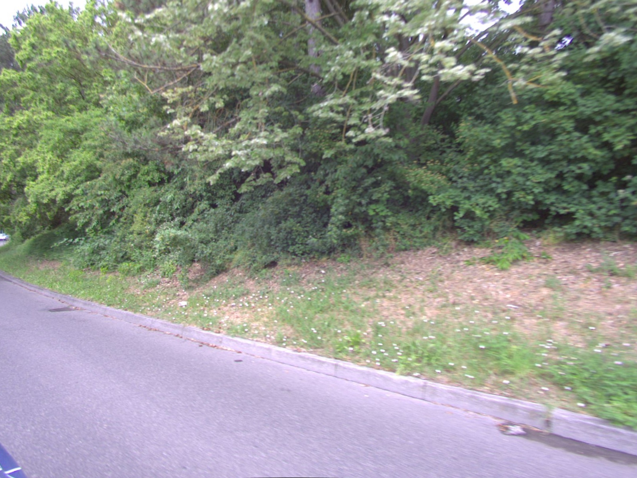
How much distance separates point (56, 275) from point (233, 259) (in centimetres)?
817

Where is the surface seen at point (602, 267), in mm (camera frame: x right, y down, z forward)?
(3519, 337, 5152)

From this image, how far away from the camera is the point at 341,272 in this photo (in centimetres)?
696

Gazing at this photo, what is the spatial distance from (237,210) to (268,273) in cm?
287

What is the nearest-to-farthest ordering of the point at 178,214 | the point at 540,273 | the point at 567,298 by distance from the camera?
the point at 567,298 < the point at 540,273 < the point at 178,214

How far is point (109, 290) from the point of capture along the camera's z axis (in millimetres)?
8649

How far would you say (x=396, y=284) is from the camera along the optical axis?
20.3ft

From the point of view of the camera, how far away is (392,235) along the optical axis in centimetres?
729

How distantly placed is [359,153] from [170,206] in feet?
21.3

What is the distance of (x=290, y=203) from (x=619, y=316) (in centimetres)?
566

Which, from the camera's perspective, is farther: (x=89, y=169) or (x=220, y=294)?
(x=89, y=169)

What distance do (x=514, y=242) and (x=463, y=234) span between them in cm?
109

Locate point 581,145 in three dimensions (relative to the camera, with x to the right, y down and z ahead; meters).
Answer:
(3.58, -1.24, 5.64)

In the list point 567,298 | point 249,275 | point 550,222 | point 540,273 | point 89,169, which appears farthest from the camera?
point 89,169

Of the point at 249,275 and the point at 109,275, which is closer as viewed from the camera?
the point at 249,275

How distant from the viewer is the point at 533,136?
6114 mm

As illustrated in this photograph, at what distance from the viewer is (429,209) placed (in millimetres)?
7381

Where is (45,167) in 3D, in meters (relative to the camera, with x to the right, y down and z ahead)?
(-9.50, -2.41, 13.30)

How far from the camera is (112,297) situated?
8.71 m

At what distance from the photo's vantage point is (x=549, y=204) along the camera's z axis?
6.11 meters

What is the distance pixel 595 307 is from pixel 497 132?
287 cm

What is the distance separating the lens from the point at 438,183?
6.69 meters

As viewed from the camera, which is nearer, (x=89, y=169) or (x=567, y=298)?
(x=567, y=298)
